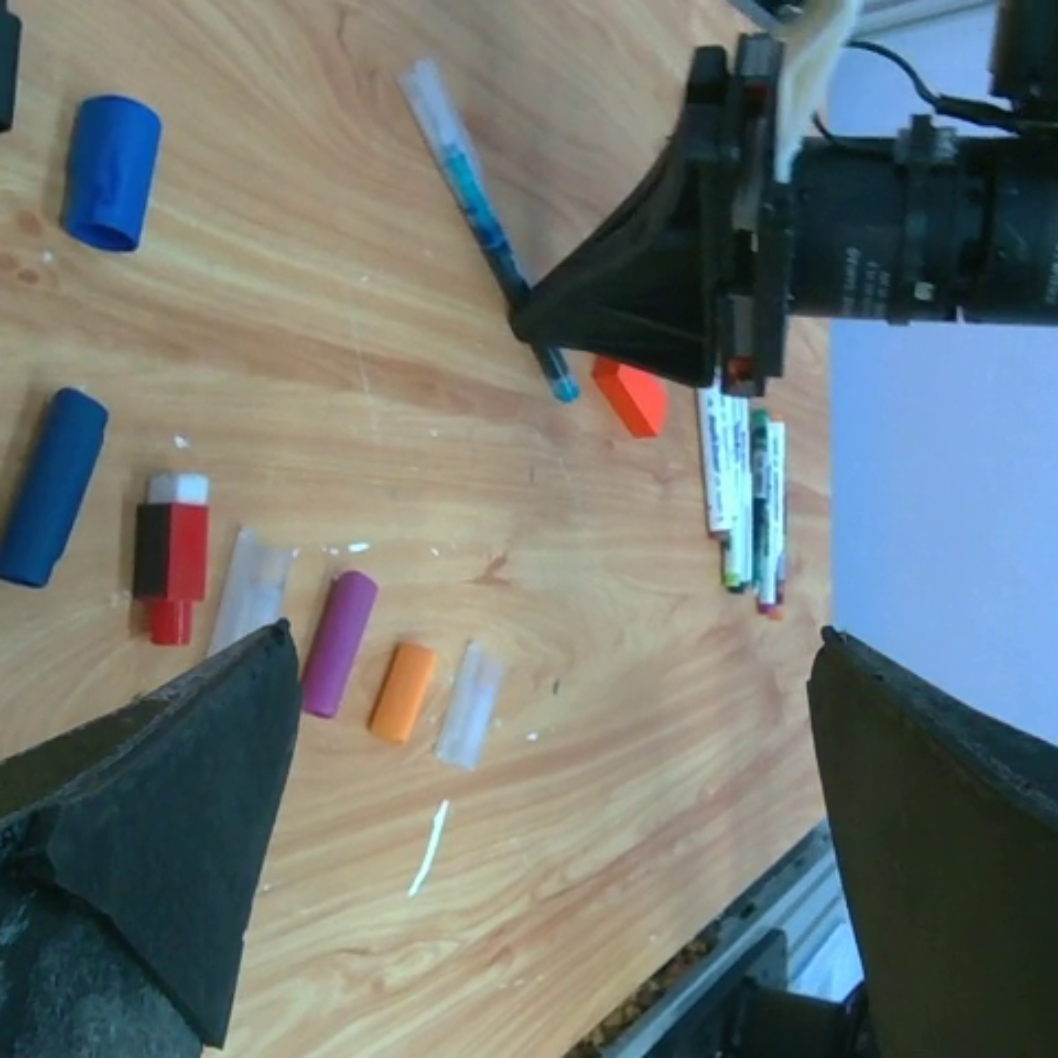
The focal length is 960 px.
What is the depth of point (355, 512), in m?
0.291
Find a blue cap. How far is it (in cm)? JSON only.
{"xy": [115, 126], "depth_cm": 20.7}
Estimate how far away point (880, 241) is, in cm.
28.4
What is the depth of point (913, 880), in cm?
10.5
